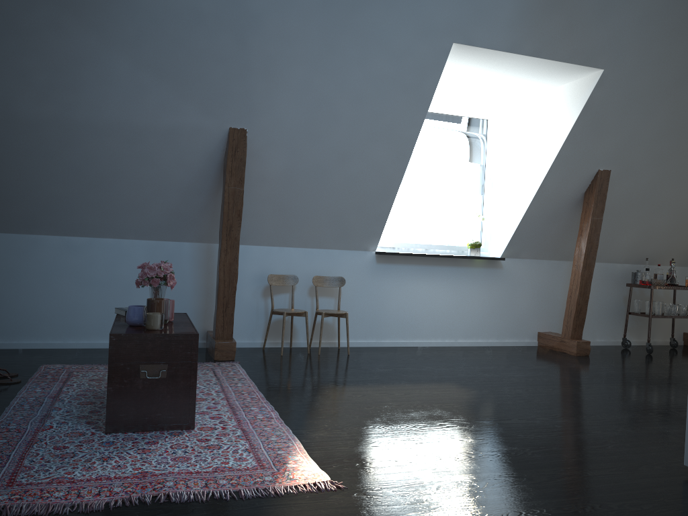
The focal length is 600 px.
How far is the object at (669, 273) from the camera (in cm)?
685.6
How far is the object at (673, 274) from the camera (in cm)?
653.9
